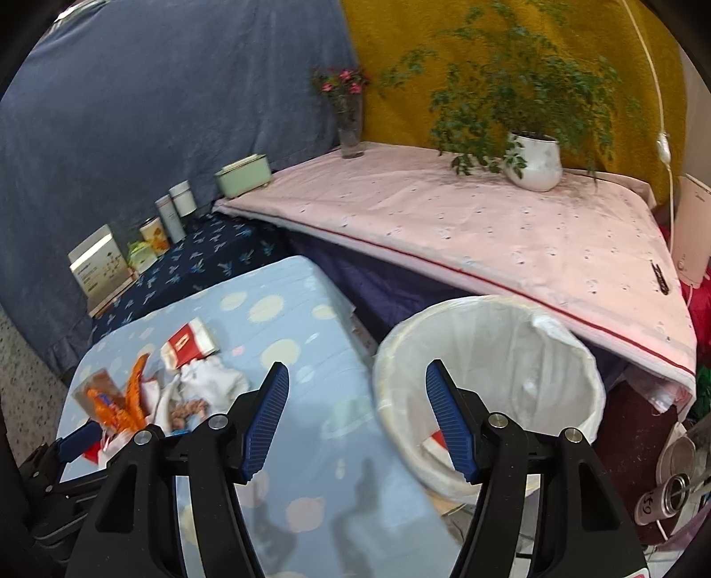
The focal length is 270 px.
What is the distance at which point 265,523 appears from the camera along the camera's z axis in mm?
183

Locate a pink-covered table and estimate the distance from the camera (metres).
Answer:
(489,231), 0.425 metres

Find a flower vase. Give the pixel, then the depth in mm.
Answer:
(349,129), 1001 mm

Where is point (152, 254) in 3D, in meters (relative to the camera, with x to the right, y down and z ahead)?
(-0.738, -0.163, 0.785)

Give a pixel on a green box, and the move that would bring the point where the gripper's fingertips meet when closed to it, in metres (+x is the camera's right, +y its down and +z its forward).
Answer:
[243, 176], offset (-0.404, -0.473, 0.722)

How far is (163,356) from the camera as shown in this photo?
0.33m

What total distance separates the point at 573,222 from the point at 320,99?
1122mm

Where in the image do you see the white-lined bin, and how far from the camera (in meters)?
(489, 391), 0.404 meters

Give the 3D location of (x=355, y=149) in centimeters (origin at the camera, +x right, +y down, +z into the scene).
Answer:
(-0.6, -63.0, 104.1)

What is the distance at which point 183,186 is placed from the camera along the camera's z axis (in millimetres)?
833

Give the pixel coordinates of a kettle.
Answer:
(693,231)

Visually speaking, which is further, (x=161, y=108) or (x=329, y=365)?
(x=161, y=108)

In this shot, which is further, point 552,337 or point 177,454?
point 552,337

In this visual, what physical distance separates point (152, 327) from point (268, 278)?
0.27 metres

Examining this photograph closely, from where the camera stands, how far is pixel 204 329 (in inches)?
13.82

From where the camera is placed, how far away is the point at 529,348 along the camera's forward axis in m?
0.31

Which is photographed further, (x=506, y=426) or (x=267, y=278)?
(x=267, y=278)

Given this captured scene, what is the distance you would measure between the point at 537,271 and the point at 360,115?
1.05 m

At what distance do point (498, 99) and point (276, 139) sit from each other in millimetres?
901

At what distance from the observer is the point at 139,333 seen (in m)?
0.44

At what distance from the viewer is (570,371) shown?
0.25 meters

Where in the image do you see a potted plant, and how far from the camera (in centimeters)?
(533,160), 48.7 centimeters

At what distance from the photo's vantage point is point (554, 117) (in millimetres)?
350
